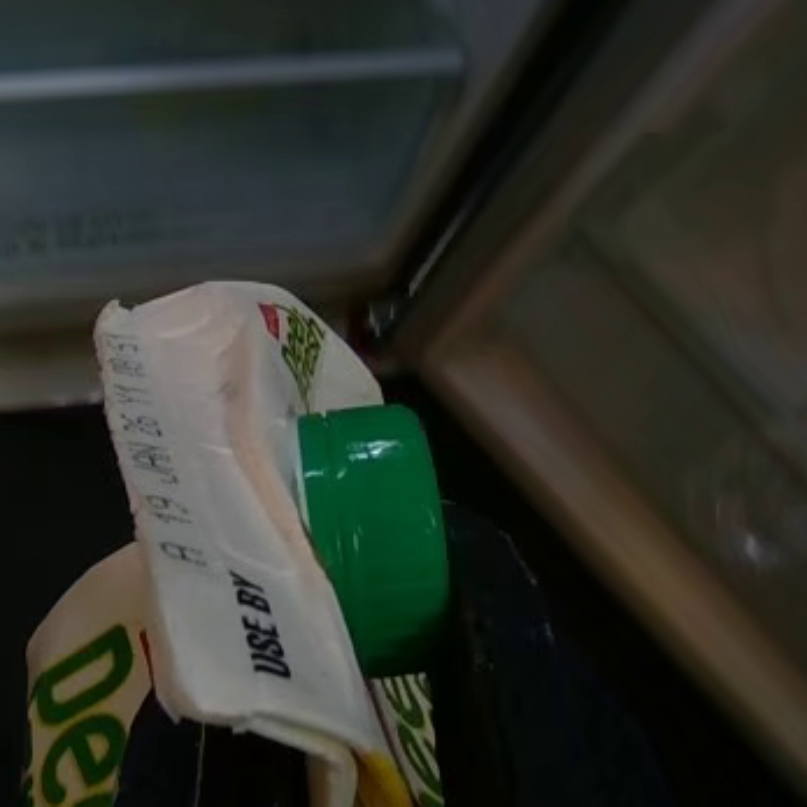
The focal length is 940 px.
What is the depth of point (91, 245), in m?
0.650
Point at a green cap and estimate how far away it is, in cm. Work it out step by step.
Location: (368, 536)
Edge pixels: (359, 407), (398, 674)
Apparent size = √((398 − 359)² + (674 − 407)²) = 270 px
True size ≈ 2.6 cm
Distance from the camera = focal length × true size ÷ apparent size = 940 × 2.6 ÷ 270 = 9.1 cm
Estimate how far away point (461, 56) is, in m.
0.521
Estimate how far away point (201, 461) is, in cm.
8.3
